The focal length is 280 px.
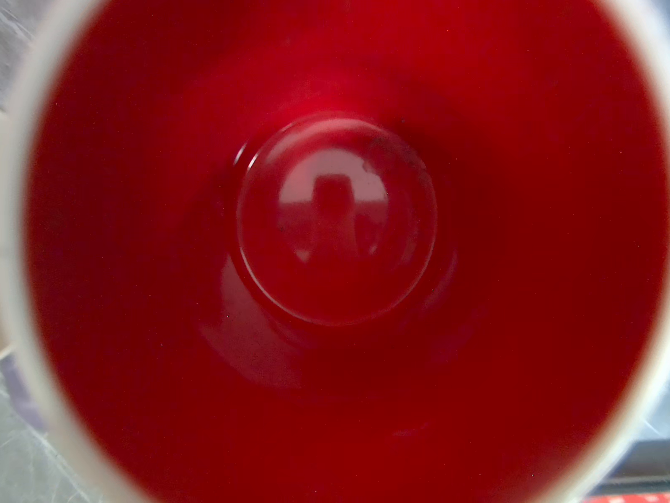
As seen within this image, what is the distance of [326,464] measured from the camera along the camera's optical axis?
0.07 metres

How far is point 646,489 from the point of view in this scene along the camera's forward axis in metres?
0.17

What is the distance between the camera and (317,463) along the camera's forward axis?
6.6 centimetres

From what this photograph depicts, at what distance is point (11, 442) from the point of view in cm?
18.3

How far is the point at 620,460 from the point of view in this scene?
188mm

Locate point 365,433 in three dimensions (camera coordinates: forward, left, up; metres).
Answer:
(0.074, -0.008, -0.044)

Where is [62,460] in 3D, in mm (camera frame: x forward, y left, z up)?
(183, 176, -126)

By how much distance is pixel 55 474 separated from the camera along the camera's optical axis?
0.600 feet

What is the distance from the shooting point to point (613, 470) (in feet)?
0.62

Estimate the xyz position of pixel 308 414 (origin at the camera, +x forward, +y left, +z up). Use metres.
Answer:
(0.081, 0.008, -0.043)

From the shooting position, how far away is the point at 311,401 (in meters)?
0.09

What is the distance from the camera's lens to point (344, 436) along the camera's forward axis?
7.3 cm

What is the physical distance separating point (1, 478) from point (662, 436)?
431 millimetres
